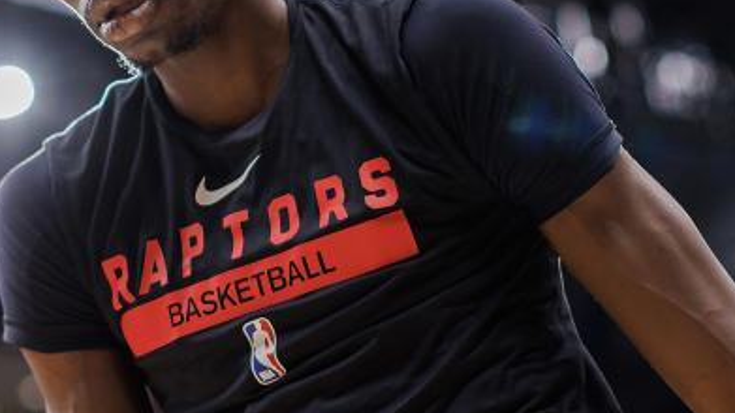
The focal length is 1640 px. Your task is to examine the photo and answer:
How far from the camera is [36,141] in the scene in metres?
7.81

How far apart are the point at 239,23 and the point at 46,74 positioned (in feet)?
20.3

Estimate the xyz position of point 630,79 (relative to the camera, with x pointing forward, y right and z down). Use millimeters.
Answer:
(8208, 1306, -630)

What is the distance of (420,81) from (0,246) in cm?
46

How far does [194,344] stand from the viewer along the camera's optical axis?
1.40 m

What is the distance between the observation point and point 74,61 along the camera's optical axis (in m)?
7.45

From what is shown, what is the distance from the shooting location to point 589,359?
1433 millimetres

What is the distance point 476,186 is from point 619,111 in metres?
6.70

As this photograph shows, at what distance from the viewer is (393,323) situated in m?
1.33

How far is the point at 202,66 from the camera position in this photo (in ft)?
4.79

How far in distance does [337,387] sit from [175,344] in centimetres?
17

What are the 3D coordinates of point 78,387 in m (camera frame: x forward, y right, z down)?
(1.53, -0.27, 0.17)

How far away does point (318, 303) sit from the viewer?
1.34 m

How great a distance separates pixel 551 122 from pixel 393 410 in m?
0.26

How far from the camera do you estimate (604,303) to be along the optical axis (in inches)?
52.6

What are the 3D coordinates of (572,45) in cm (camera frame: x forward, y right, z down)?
(818, 101, -80)

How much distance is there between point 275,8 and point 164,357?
0.33 metres

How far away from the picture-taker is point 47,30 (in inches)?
276
